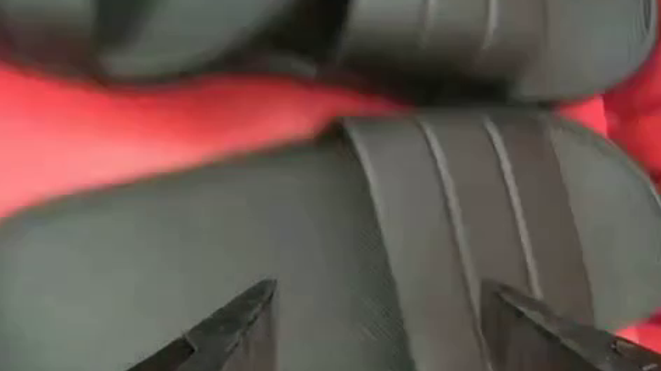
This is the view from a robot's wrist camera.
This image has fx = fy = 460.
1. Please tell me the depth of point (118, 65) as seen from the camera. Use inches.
5.6
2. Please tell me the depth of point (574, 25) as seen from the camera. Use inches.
6.8
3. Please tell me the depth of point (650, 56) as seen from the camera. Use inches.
7.0
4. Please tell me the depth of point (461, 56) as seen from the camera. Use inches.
6.0
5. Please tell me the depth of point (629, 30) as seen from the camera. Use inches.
6.9
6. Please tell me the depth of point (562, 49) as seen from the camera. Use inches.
6.8
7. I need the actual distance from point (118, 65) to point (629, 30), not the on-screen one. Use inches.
7.3
